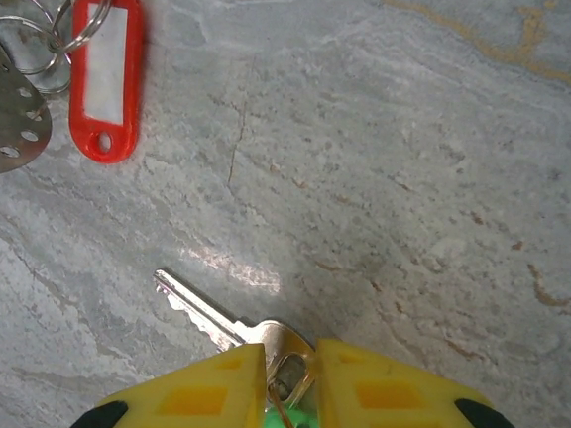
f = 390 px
Question: Give me the range from the camera to the spot at pixel (114, 258).
Answer: I'd say 116 millimeters.

Question: How far does the camera sit from the spot at pixel (8, 124)?
Answer: Estimated at 109 millimeters.

Question: What's the distance to the spot at pixel (352, 124) from the camera position?
Answer: It's 86 millimeters away.

Question: Less than 200 millimeters between the lens and the spot at pixel (270, 13)? (Y/N)
Answer: Y

Question: I'd like to know which is nearer the camera: the spot at pixel (211, 14) or the spot at pixel (60, 99).
Answer: The spot at pixel (211, 14) is closest.

Question: How far do you reckon the spot at pixel (389, 97) is from the spot at pixel (8, 124)?
Answer: About 104 millimeters.

Question: How far back from the lens is the spot at pixel (389, 97)?
Answer: I'd say 83 millimeters.

